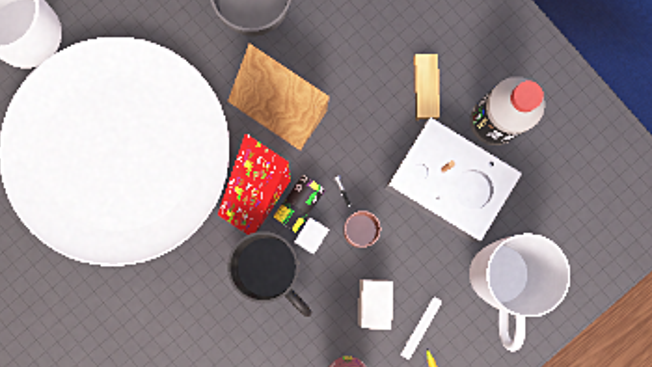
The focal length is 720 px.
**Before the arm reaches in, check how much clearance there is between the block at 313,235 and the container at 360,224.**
0.02 m.

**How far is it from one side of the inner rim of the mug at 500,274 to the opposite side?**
0.08 m.

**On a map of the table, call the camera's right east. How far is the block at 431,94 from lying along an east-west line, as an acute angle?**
88°.

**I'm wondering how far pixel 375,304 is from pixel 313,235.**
0.11 m.

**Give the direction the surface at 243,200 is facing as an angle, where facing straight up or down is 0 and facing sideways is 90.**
62°.

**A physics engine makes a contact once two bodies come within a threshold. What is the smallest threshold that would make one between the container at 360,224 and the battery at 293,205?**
0.04 m.

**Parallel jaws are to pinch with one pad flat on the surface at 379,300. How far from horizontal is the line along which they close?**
90°.

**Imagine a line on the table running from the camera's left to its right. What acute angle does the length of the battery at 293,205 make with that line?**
55°.

